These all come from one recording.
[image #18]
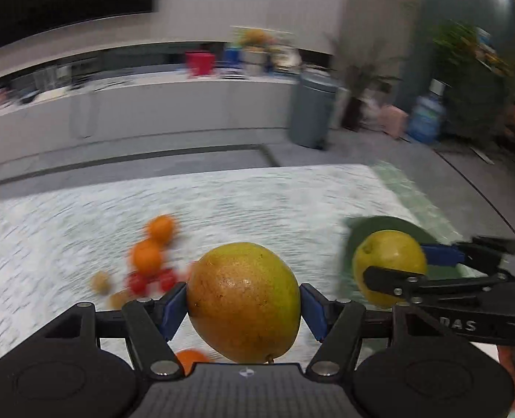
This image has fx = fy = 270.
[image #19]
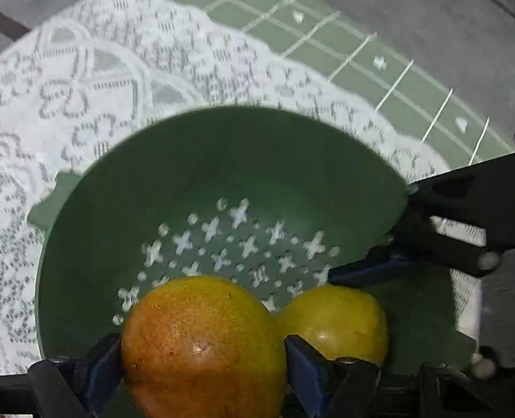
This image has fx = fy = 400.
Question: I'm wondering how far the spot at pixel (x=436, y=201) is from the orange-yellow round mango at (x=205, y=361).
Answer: 0.124 m.

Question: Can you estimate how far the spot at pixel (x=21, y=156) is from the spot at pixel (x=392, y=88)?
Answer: 0.333 m.

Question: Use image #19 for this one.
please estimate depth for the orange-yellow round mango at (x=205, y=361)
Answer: 0.111 m.

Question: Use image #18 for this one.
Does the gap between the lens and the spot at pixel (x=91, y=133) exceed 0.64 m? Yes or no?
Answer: Yes.

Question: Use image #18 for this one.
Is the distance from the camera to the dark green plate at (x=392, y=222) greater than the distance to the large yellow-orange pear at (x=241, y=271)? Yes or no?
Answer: Yes.

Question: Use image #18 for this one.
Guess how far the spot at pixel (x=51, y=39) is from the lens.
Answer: 1.005 m.

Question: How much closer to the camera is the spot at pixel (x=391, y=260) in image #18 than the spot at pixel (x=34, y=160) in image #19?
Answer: 0.077 m.

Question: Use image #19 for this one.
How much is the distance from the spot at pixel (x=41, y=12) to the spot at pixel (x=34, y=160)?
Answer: 1.006 m.

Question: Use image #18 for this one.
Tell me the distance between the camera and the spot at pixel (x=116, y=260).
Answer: 0.337 m.

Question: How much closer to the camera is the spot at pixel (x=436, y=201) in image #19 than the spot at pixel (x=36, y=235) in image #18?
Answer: 0.166 m.

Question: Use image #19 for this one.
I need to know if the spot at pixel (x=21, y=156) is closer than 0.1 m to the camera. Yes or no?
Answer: No.

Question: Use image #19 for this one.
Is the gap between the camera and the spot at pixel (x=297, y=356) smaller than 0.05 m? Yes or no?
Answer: No.

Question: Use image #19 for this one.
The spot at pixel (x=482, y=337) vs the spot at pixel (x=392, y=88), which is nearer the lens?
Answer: The spot at pixel (x=482, y=337).

